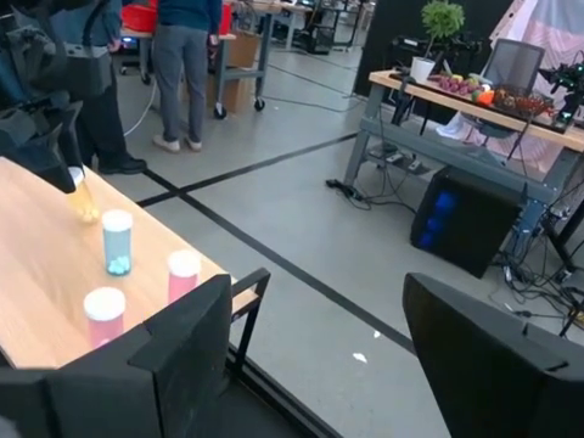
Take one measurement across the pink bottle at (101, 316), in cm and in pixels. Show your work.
Physical size: about 2.3 cm
Edges: (89, 319), (123, 313)
Size in the image = sqrt((123 - 89)^2 + (319 - 313)^2) = 35 px
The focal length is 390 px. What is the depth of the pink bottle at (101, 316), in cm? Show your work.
Distance from the camera = focal length * physical size / size in the image = 390 * 2.3 / 35 = 25.6 cm
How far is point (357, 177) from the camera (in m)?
3.015
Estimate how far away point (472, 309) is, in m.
0.080
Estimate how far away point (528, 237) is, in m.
2.227
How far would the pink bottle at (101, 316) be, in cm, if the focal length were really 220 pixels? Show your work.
Distance from the camera = focal length * physical size / size in the image = 220 * 2.3 / 35 = 14.5 cm
